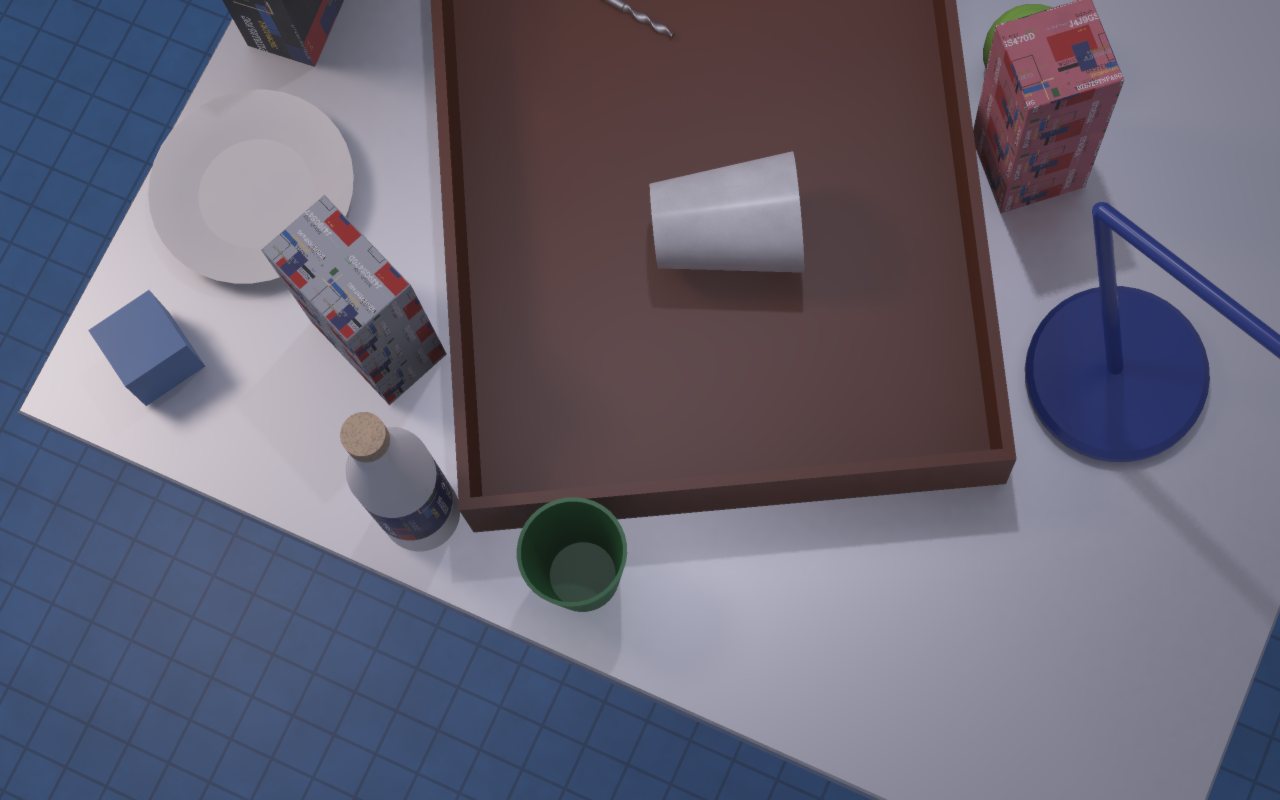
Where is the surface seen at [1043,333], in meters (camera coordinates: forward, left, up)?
(1.593, -0.303, 0.050)

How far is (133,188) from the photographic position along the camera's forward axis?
8.460ft

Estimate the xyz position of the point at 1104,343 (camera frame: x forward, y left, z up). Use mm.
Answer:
(1587, -347, 42)

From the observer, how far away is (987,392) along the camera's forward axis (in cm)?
157.2

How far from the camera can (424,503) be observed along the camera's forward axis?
1.49m

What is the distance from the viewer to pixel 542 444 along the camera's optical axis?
1.61m

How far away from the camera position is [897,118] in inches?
65.50

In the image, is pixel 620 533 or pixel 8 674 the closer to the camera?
pixel 620 533

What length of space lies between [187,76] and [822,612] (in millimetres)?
1375

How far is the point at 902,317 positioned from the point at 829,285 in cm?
6.1

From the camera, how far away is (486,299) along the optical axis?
1.65m

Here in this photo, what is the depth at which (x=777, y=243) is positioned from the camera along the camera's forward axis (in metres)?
1.56

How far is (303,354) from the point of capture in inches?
64.78

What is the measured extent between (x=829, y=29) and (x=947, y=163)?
147 mm

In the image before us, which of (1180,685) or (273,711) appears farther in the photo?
(273,711)

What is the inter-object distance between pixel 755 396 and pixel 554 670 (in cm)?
85.3

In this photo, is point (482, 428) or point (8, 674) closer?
point (482, 428)
